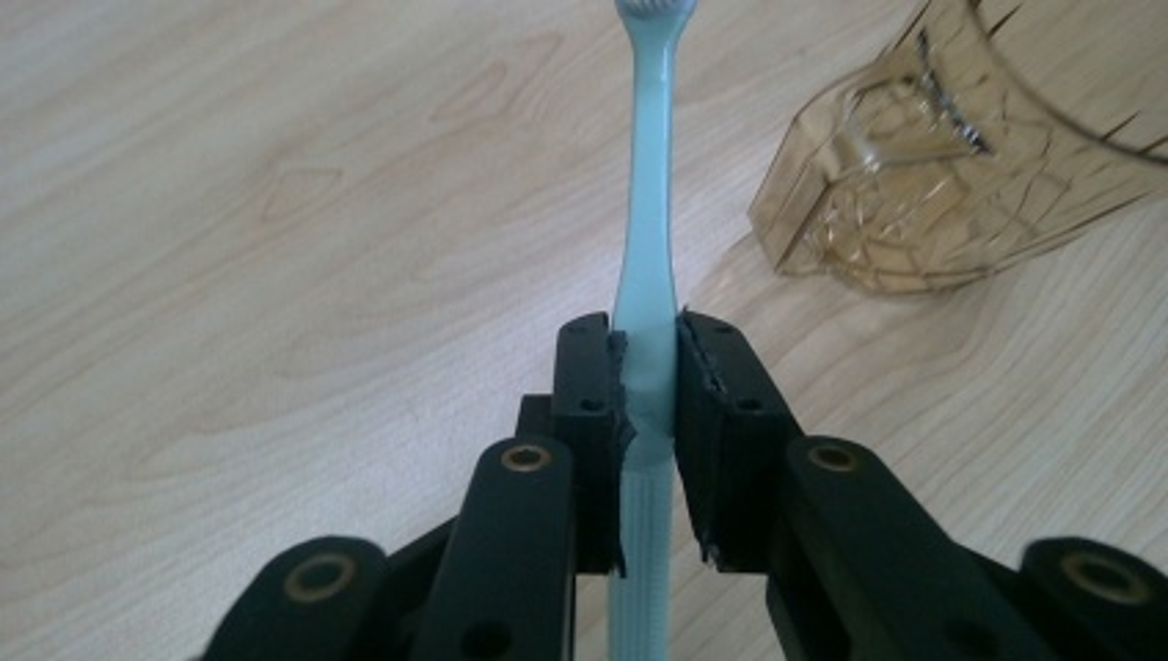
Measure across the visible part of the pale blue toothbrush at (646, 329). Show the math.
Actual size ≈ 1.1 cm
Endpoints: (612, 329), (676, 330)
Apparent size = √((676 − 612)² + (330 − 329)²) = 64 px
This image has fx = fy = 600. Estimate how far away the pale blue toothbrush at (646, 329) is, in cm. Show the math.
Depth = focal length × actual size / apparent size = 600 × 1.1 / 64 = 10.3 cm
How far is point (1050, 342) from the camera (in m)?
0.211
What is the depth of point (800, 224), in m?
0.167
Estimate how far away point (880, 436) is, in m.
0.199
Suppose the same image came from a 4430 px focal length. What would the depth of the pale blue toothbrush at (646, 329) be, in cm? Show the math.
Depth = focal length × actual size / apparent size = 4430 × 1.1 / 64 = 76.1 cm
